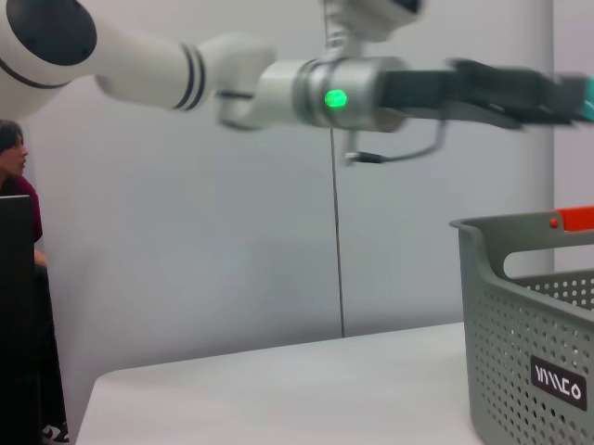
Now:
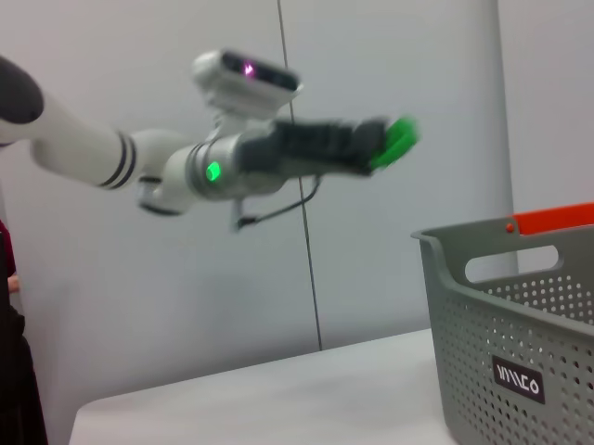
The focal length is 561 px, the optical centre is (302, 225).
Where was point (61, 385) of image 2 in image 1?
[82, 352]
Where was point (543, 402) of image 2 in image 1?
[584, 409]
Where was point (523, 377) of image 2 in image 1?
[564, 381]
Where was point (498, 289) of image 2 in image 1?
[537, 287]
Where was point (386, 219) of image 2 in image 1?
[419, 207]
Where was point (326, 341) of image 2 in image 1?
[349, 328]
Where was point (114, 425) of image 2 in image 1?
[132, 396]
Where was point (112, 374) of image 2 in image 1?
[133, 345]
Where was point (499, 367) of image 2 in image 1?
[538, 368]
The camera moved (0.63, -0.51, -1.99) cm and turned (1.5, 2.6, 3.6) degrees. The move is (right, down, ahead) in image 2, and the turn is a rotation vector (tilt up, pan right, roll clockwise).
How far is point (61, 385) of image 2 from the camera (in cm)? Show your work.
Match in image 1: (82, 352)
Lens distortion: small
Corrected for the turn = (82, 352) rotated by (-1.5, -2.6, -3.6) degrees = (60, 385)
Parallax in x = 60 - 61 = -1 px, too small to triangulate
Depth by eye ≈ 77.4 cm
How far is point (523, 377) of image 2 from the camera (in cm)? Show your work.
Match in image 1: (564, 381)
Lens distortion: small
Corrected for the turn = (564, 381) rotated by (-1.5, -2.6, -3.6) degrees = (545, 378)
Parallax in x = 545 - 523 = 22 px
Pixels from centre = 545 - 302 = 243 px
Depth = (focal length × move right - pixels from centre × move ahead) / parallax = (561 × 0.63 - 243 × (-1.99)) / 22 = (353.43 - (-483.57)) / 22 = 837 / 22 = 38.0 cm
